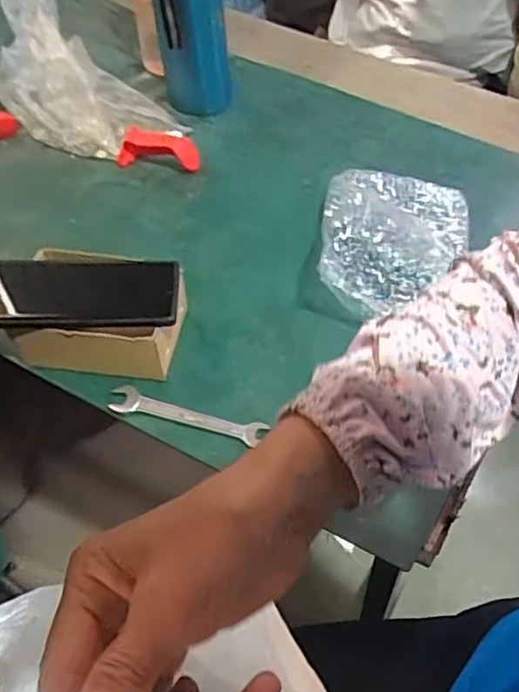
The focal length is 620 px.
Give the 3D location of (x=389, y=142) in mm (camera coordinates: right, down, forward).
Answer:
(177, -262, 868)

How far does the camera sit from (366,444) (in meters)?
0.271

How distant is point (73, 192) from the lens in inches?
28.23

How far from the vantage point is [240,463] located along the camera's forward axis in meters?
0.256

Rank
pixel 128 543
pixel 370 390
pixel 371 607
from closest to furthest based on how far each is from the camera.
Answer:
pixel 128 543 → pixel 370 390 → pixel 371 607

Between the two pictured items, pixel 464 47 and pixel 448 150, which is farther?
pixel 464 47

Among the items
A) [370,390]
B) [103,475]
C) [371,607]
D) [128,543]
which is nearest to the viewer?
[128,543]

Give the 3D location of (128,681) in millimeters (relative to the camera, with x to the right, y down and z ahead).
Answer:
(-47, 120, 213)

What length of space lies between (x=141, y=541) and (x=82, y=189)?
55.3 centimetres

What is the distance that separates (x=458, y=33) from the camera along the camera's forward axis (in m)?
1.639

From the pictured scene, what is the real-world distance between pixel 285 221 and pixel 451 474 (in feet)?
1.510

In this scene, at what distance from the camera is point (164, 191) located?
2.415 ft

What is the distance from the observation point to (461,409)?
30.8 cm

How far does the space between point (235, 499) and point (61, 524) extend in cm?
109.4

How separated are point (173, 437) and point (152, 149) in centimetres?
35.1

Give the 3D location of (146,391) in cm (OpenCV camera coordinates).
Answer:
(-9.5, 4.3, 55.3)

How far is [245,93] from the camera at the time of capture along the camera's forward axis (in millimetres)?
863

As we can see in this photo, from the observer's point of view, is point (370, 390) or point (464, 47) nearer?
point (370, 390)

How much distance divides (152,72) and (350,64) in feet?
0.960

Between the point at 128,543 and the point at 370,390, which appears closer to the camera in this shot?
the point at 128,543

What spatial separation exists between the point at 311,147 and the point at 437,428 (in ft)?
2.000

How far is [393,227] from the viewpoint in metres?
0.712

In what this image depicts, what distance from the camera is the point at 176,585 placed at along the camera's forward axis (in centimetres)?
21.8
